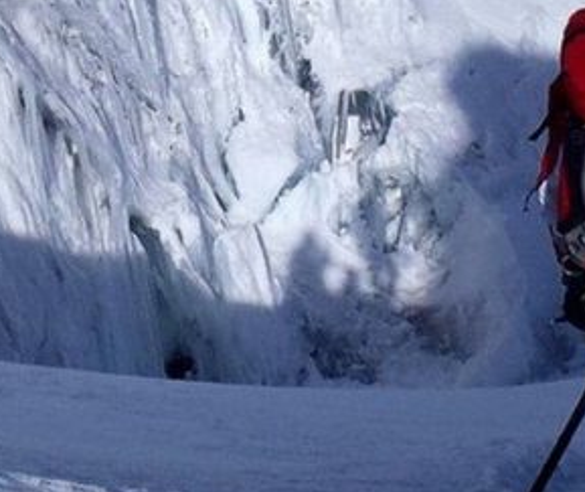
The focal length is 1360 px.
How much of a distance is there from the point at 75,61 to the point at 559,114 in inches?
488

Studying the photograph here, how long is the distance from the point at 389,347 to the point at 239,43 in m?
4.51

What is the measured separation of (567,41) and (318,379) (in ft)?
46.9

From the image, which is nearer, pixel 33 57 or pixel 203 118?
pixel 33 57

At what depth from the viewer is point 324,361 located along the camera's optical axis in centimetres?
1789

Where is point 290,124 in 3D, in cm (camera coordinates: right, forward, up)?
(-3, 1835, 165)

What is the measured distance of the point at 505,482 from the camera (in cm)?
511

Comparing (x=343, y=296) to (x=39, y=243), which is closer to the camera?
(x=39, y=243)

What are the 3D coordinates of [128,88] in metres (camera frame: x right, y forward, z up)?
(-1.96, 16.19, 1.89)

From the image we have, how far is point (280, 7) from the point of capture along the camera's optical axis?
1851 centimetres

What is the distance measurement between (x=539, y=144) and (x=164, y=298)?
6.23 m

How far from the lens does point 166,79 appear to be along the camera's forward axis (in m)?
17.0

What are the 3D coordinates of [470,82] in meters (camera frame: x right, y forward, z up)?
(2.59, 19.66, 2.39)

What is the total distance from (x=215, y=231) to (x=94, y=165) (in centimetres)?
231

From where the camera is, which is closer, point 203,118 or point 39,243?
point 39,243

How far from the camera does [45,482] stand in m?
4.48

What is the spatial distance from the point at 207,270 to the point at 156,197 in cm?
115

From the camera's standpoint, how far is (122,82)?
16094 millimetres

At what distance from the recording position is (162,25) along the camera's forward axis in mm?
17147

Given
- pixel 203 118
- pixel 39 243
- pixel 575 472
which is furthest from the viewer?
pixel 203 118

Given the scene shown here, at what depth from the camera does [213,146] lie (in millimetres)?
17750

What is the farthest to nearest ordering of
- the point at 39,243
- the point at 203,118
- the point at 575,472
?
the point at 203,118, the point at 39,243, the point at 575,472

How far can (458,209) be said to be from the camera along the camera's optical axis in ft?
62.1
